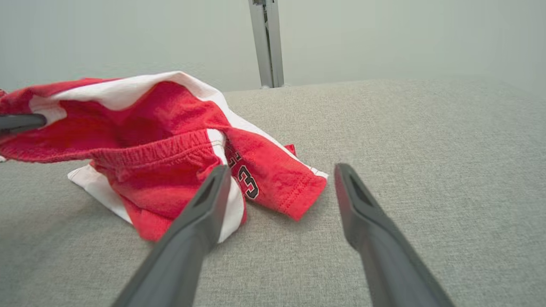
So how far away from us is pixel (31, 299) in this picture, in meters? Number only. 0.193
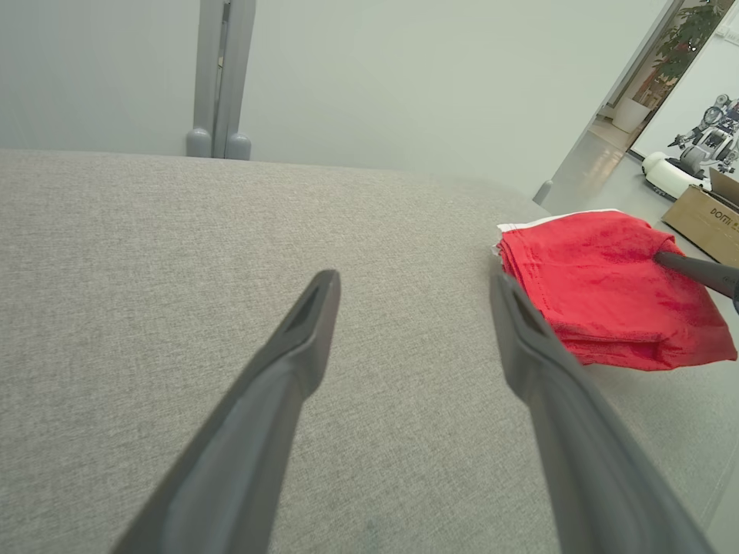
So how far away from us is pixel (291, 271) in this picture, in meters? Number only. 0.280
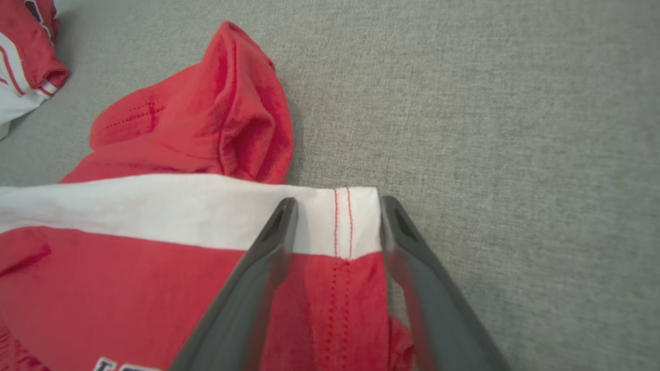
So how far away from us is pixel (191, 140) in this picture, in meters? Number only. 0.110
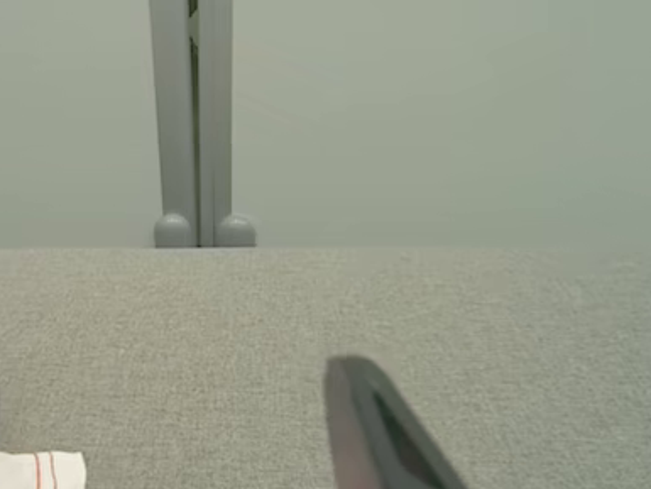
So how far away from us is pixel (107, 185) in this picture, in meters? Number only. 0.855
